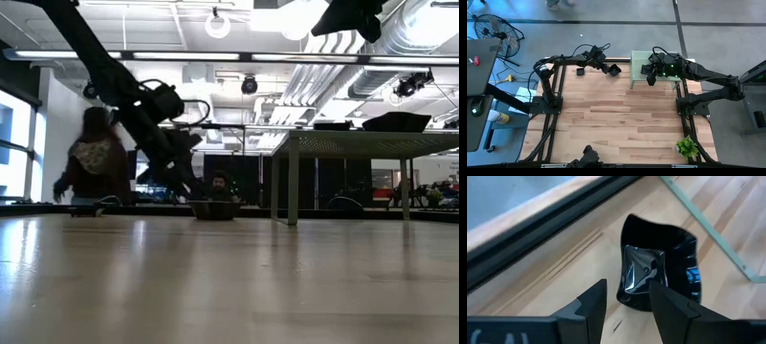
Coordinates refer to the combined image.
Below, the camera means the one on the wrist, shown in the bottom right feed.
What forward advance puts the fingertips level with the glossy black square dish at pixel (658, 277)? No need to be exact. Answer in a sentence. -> The approach-axis offset between the TCP and the glossy black square dish at pixel (658, 277) is 6 cm.
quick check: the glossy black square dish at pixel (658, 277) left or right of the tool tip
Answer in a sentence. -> Measured against the claw, the glossy black square dish at pixel (658, 277) lies right.
